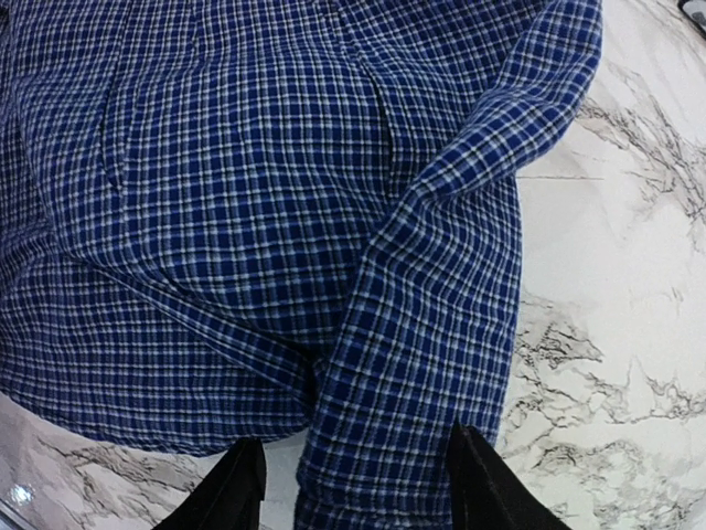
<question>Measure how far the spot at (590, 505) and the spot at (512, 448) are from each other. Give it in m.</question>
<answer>Around 0.074 meters, point to point.</answer>
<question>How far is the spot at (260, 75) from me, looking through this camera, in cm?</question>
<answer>I'd say 13.5 centimeters.</answer>
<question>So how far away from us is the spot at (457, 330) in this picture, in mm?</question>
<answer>Maybe 113 millimeters.</answer>
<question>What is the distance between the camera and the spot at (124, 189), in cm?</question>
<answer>Maybe 12.3 centimeters.</answer>
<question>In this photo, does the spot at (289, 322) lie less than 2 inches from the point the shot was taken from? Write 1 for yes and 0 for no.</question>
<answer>0</answer>
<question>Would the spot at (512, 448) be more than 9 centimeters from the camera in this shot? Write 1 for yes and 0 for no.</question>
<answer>1</answer>
